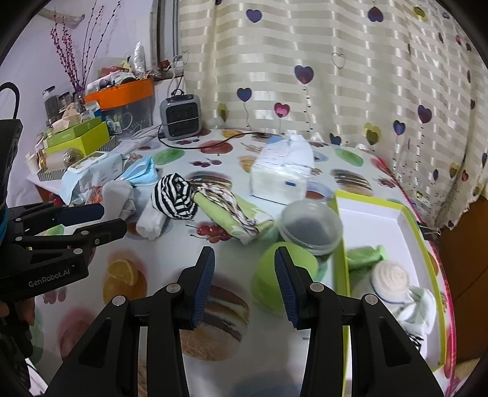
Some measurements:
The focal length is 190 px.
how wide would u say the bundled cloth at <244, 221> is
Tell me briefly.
Close to 0.047 m.
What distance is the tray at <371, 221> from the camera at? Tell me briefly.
0.260 m or so.
